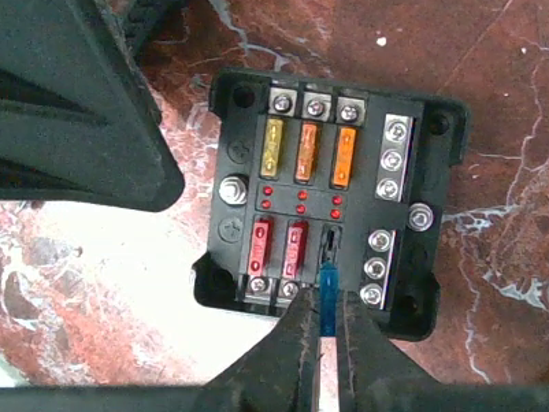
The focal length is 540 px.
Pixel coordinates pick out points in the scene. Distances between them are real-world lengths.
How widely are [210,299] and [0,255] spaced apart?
0.329 ft

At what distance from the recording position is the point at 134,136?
144 mm

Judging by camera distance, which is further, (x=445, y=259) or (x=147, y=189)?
(x=445, y=259)

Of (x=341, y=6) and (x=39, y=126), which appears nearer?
(x=39, y=126)

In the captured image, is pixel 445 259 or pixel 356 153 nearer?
pixel 356 153

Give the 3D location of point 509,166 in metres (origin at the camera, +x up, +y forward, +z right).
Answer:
(0.016, 0.204, 0.093)

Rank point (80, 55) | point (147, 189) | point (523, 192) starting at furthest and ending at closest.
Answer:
point (523, 192), point (147, 189), point (80, 55)

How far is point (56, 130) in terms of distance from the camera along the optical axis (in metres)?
0.14

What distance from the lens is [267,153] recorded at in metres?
0.19

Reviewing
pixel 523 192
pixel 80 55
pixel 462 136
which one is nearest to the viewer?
pixel 80 55

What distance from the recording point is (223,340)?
22.6 centimetres

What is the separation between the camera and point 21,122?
13.2 cm

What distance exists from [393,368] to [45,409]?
2.45 inches

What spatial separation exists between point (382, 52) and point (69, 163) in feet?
0.41

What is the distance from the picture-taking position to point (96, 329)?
233mm

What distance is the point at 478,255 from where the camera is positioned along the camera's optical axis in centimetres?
20.9

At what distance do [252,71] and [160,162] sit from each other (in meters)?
0.06

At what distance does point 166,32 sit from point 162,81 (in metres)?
0.02

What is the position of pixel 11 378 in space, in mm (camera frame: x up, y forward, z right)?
(-74, 239, -112)

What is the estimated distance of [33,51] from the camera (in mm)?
124

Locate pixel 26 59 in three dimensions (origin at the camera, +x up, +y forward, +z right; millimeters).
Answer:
(31, 124, -53)

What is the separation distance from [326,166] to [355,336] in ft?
0.30

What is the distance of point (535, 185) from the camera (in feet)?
0.67
